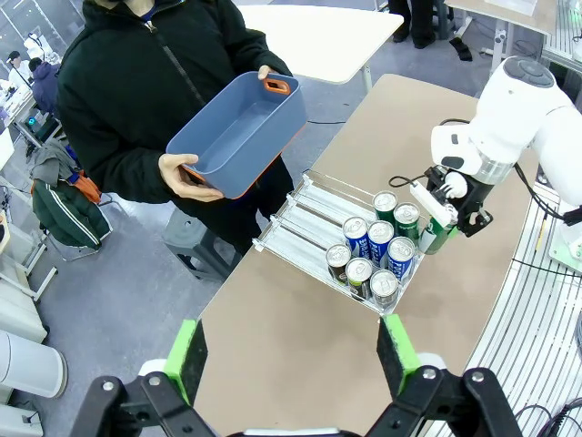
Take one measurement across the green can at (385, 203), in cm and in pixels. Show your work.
Real size ~ 6.1 cm
Endpoints: (385, 191), (385, 220)
Apparent size = 220 - 191 = 29 px
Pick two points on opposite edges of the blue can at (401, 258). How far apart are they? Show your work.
Real size ~ 4.5 cm
Endpoints: (388, 258), (412, 258)
Apparent size = 412 - 388 = 24 px
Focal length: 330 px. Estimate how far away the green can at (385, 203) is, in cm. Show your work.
Distance from the camera = focal length * real size / apparent size = 330 * 6.1 / 29 = 69.4 cm
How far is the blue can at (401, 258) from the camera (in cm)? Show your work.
Distance from the camera = focal length * real size / apparent size = 330 * 4.5 / 24 = 61.9 cm
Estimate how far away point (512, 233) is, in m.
0.672
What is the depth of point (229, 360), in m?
0.713
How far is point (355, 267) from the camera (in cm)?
61.7
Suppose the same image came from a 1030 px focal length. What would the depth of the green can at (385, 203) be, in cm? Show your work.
Distance from the camera = focal length * real size / apparent size = 1030 * 6.1 / 29 = 216.7 cm
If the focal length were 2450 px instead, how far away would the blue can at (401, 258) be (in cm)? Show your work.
Distance from the camera = focal length * real size / apparent size = 2450 * 4.5 / 24 = 459.4 cm
